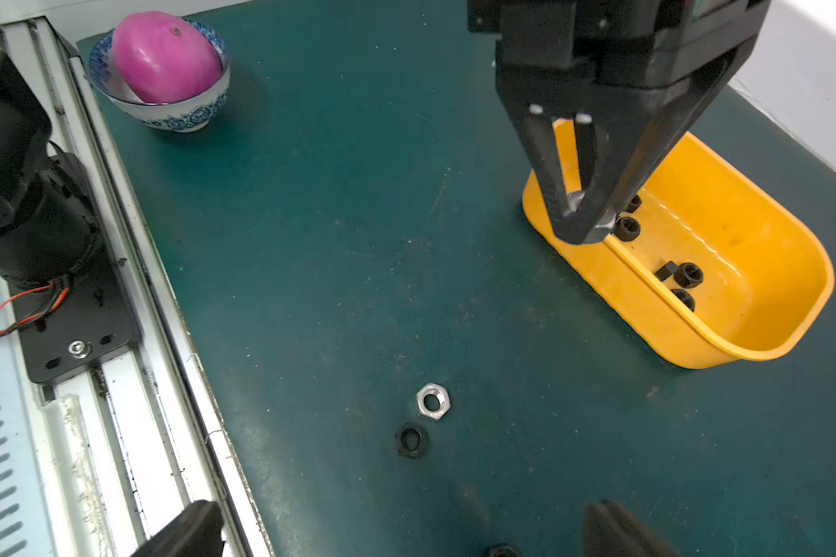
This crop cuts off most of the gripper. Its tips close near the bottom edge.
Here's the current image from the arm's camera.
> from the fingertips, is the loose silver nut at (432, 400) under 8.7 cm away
No
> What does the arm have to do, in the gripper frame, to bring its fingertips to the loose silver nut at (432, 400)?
Right 2.7 cm, down 10.6 cm and forward 17.6 cm
